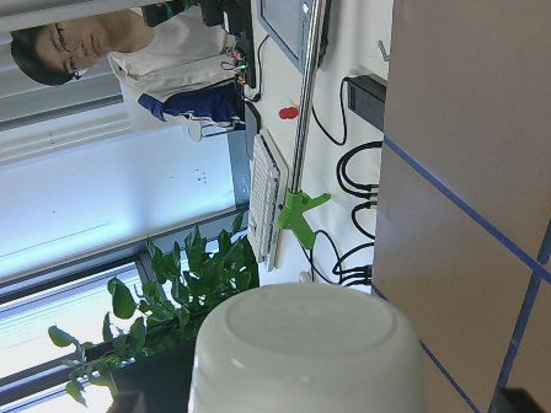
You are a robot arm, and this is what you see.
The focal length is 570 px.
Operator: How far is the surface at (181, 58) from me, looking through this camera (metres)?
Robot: 1.49 m.
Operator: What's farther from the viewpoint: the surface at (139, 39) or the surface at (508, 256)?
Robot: The surface at (139, 39).
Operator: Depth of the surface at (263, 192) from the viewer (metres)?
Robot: 1.30 m.
